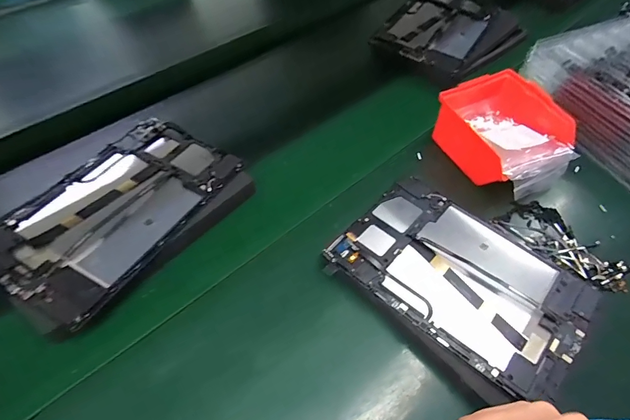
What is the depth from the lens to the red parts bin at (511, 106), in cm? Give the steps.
Opposite edges: (443, 152), (551, 96)
Actual size across the line of sight ≈ 15.4 cm
Size in pixels = √((551 - 443)² + (152 - 96)²) = 122 px
Focal length ≈ 370 px
Depth = focal length · actual size / size in pixels = 370 · 15.4 / 122 = 46.7 cm
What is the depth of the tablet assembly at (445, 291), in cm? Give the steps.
Opposite edges: (341, 233), (566, 374)
Actual size across the line of sight ≈ 26.6 cm
Size in pixels = √((566 - 341)² + (374 - 233)²) = 266 px
Depth = focal length · actual size / size in pixels = 370 · 26.6 / 266 = 37.0 cm
